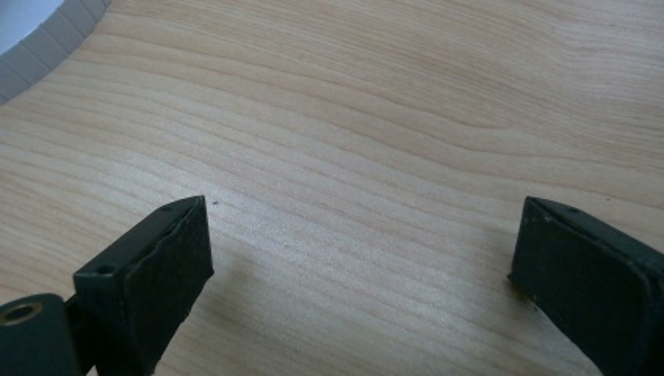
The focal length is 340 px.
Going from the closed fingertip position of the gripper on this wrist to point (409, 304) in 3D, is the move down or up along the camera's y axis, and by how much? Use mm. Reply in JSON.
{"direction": "down", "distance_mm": 27}

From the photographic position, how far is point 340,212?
11.0 cm

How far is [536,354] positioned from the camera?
9.0 cm

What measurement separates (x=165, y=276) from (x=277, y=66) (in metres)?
0.10

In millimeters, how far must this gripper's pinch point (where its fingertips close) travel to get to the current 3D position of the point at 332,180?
12

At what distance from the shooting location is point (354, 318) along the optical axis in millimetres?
97

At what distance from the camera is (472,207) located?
0.356 feet

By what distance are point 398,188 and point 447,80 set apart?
50mm

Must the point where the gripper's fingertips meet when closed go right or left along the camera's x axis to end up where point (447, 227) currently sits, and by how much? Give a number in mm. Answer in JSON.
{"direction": "right", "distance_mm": 27}

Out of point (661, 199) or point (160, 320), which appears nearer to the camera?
point (160, 320)

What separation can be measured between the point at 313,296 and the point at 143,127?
3.53 inches

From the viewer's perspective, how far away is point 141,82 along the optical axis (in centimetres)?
13.7

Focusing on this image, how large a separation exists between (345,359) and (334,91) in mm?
92

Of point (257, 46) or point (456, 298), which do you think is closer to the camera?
point (456, 298)

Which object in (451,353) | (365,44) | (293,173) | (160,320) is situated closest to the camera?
(160,320)

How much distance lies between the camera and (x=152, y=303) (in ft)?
0.21

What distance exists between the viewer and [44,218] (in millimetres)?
114

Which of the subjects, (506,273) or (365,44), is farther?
(365,44)

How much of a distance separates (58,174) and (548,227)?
15.3 cm

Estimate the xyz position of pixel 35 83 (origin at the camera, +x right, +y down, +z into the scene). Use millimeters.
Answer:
(-122, -43, 140)

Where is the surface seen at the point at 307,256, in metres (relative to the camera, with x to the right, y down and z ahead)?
(-0.007, 0.021, 0.105)

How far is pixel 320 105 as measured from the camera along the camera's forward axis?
0.13m

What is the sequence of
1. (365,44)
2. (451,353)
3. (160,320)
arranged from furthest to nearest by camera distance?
(365,44)
(451,353)
(160,320)

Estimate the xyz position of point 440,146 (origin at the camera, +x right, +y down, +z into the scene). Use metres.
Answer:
(0.038, -0.014, 0.118)

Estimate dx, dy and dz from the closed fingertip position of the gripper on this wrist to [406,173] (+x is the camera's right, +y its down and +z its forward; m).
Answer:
(0.016, -0.011, 0.002)

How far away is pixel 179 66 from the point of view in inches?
5.49

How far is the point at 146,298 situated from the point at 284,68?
0.335 ft
